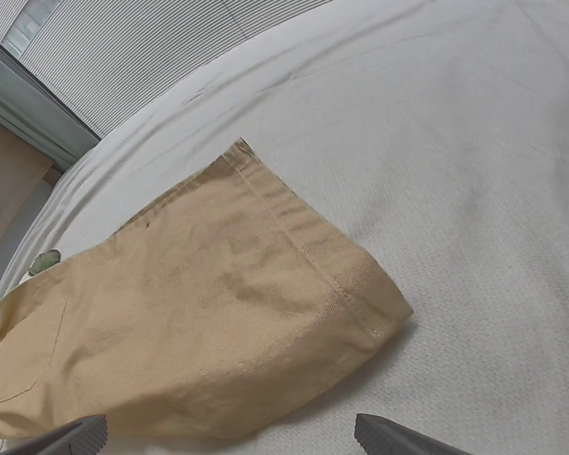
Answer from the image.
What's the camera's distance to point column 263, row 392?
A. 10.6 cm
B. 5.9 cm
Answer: A. 10.6 cm
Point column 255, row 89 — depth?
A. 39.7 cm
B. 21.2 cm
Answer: A. 39.7 cm
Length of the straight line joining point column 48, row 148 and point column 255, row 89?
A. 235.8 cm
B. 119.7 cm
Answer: B. 119.7 cm
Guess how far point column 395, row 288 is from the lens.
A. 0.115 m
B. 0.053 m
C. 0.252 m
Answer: A. 0.115 m
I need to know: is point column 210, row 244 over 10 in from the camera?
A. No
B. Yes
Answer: A. No
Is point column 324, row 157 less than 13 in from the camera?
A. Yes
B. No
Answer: A. Yes
